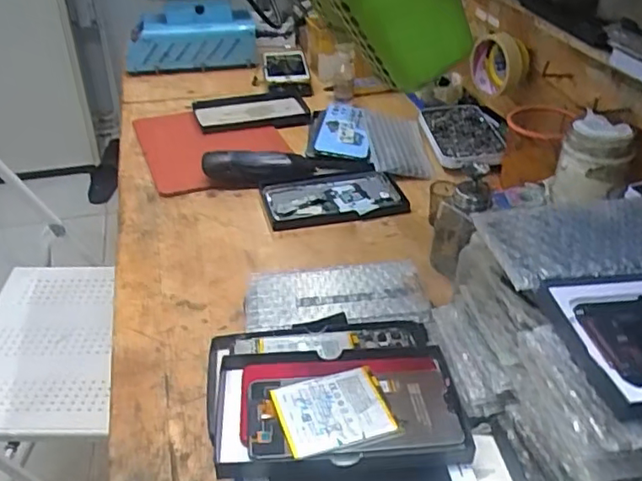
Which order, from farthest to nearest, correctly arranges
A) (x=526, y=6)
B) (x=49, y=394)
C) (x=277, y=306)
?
1. (x=49, y=394)
2. (x=526, y=6)
3. (x=277, y=306)

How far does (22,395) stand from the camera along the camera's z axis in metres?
0.853

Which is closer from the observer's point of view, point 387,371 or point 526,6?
point 387,371

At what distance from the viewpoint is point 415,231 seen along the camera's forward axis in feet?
2.363

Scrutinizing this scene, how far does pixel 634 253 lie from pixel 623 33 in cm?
26.0

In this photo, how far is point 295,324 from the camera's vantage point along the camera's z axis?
0.533 m

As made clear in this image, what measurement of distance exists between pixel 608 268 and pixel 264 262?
37.9 centimetres

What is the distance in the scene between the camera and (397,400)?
44.4 cm

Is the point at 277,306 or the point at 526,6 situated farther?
the point at 526,6

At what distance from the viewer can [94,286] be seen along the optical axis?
1.007 m

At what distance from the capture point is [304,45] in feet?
3.622

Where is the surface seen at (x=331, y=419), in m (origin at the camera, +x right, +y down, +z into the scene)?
(0.007, 0.127, 0.425)

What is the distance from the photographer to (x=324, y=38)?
1010mm

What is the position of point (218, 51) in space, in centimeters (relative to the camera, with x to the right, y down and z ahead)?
(-17.8, -32.7, 103.6)

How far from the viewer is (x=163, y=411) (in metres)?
0.489

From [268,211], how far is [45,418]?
0.423 metres

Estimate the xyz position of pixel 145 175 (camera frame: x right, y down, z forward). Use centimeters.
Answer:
(-22.7, -8.4, 77.4)

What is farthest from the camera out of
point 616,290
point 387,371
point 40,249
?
point 40,249

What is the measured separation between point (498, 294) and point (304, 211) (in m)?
0.333

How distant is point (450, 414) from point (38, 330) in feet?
2.453

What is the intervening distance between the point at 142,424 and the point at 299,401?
13.5 cm

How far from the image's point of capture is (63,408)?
0.830 meters
